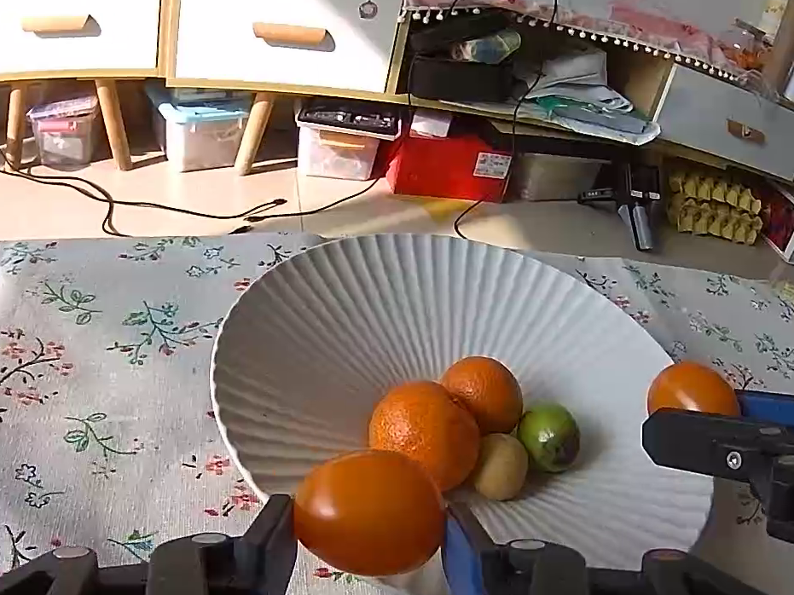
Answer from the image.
If the orange tomato at (369,508) and the small brown fruit at (501,467) were accidentally swapped, on which side of the orange tomato at (369,508) would the small brown fruit at (501,467) then be, left or right?
=> Left.
To stack the green fruit at (549,436) on top of the orange tomato at (369,508), which way across the picture must the green fruit at (549,436) be moved, left or right?
=> Left.
